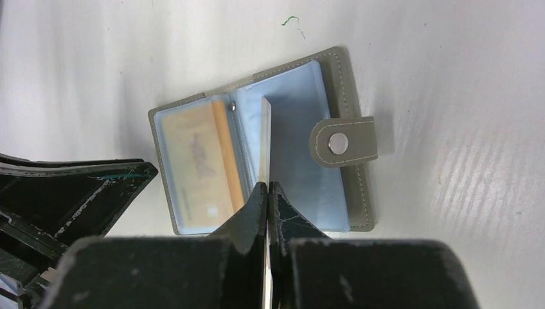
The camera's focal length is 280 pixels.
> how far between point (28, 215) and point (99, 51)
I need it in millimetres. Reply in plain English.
A string stretched from point (28, 215) to point (99, 51) would measure 162 mm.
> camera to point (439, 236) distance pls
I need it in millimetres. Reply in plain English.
Point (439, 236) sits 143 mm from the camera.
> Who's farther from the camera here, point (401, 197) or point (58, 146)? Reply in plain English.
Checking point (401, 197) against point (58, 146), the farther from the camera turns out to be point (58, 146).
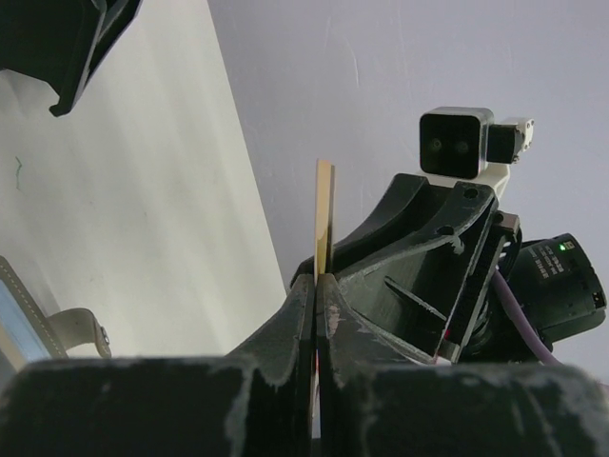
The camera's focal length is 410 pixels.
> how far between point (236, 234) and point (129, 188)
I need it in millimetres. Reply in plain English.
A string stretched from point (236, 234) to point (129, 188) would measure 196 mm.
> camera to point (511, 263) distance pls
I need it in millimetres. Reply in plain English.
Point (511, 263) sits 264 mm from the camera.
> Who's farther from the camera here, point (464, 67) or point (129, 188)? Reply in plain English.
Checking point (464, 67) against point (129, 188), the farther from the camera turns out to be point (464, 67).
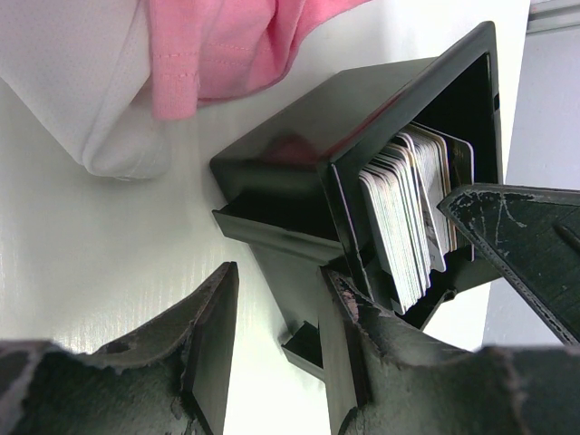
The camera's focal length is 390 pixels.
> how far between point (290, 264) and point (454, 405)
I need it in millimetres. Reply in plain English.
A string stretched from point (290, 264) to point (454, 405) would measure 120 mm.
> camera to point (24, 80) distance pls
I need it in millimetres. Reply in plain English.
Point (24, 80) sits 97 mm from the camera.
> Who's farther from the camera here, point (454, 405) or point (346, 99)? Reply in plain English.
Checking point (454, 405) against point (346, 99), the farther from the camera turns out to be point (346, 99).
